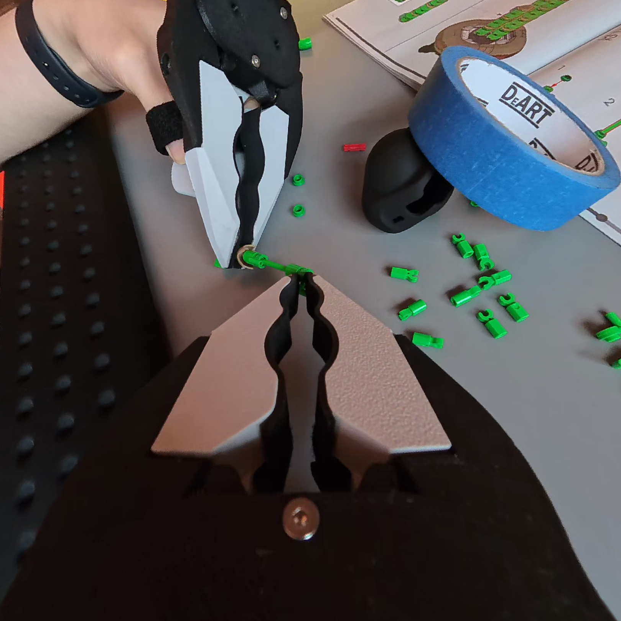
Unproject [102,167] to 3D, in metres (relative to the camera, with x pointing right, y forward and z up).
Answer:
(-0.168, 0.245, 0.116)

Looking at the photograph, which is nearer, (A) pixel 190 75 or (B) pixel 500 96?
(A) pixel 190 75

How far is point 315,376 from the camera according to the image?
0.160 metres

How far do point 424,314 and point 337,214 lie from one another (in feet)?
0.278

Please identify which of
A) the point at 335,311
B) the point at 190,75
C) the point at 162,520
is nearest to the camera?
the point at 162,520

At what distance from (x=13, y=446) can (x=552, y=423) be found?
252 millimetres

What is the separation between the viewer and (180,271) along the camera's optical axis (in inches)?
8.08

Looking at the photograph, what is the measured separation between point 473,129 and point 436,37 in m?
0.198

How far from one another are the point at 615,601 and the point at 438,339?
0.337ft

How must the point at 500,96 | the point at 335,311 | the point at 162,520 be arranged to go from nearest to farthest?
the point at 162,520 → the point at 335,311 → the point at 500,96

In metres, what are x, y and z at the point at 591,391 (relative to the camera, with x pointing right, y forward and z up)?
(0.119, 0.133, -0.034)

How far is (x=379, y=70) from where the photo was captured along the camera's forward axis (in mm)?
247

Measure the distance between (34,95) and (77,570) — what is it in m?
0.316

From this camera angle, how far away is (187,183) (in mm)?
189

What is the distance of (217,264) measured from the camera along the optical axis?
0.197 meters

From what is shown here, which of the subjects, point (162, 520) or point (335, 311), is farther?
point (335, 311)

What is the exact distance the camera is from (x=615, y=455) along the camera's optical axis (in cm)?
12.4

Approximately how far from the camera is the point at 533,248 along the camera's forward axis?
0.163m

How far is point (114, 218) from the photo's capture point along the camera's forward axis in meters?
0.218

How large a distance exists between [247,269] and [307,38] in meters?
0.245

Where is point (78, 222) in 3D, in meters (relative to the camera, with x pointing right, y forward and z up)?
(-0.164, 0.215, 0.063)

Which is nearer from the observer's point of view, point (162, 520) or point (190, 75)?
point (162, 520)

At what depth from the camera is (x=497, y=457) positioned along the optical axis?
6.4 cm
